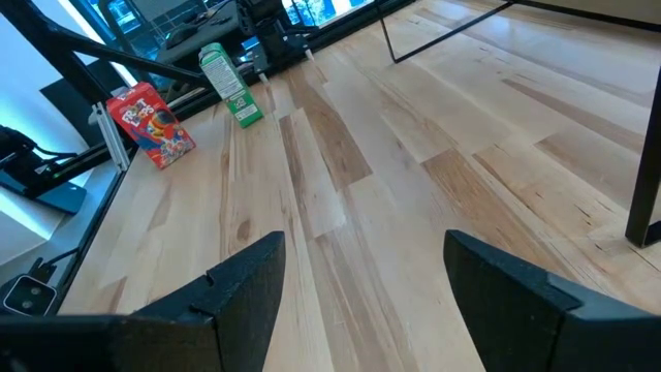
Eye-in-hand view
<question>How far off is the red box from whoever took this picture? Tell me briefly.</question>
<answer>The depth is 528 mm.</answer>
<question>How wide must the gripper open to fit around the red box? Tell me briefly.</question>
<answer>Maybe 71 mm.</answer>
